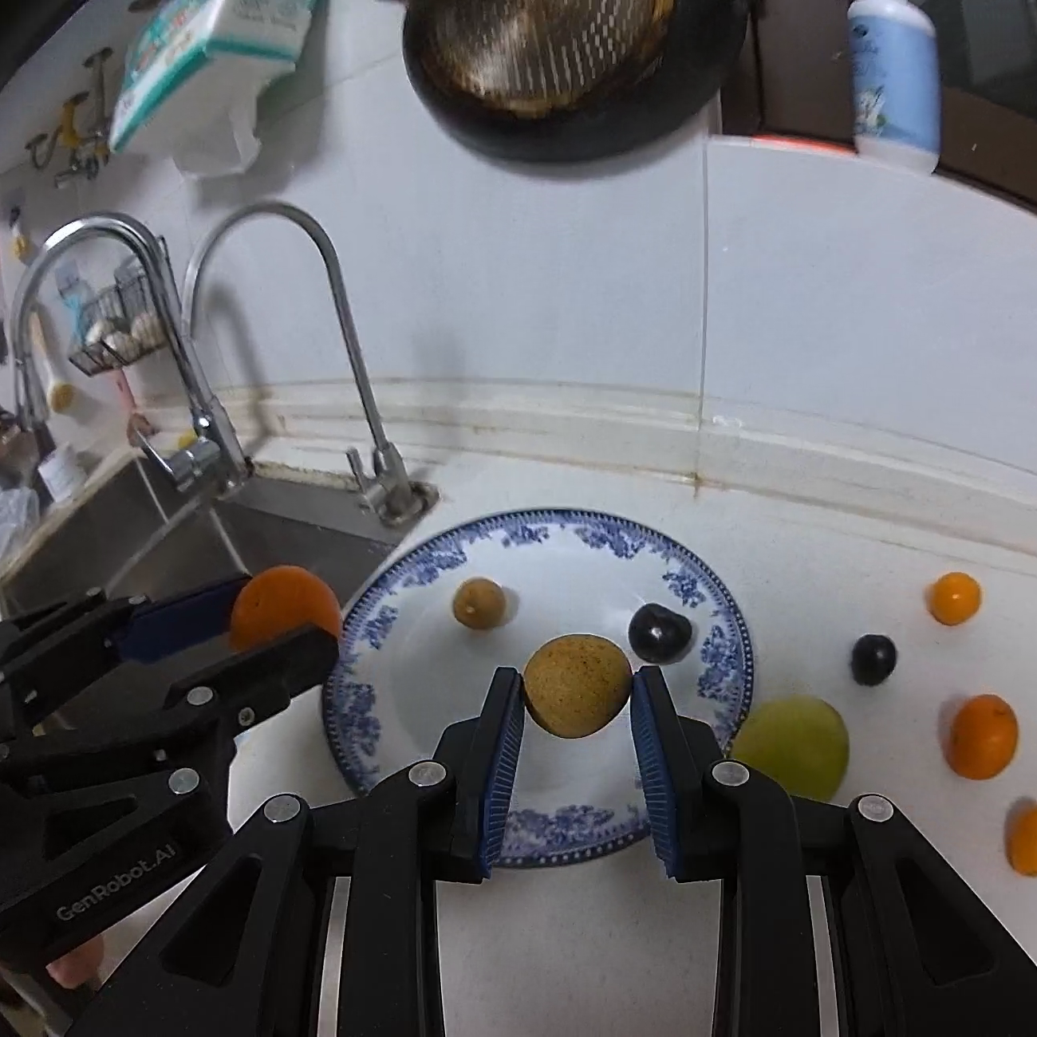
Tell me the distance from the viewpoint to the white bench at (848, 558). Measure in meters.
It's about 0.287 m away.
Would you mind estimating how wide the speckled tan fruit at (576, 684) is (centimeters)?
Approximately 2.5 cm.
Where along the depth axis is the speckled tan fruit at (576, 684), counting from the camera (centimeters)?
10.8 cm or so.
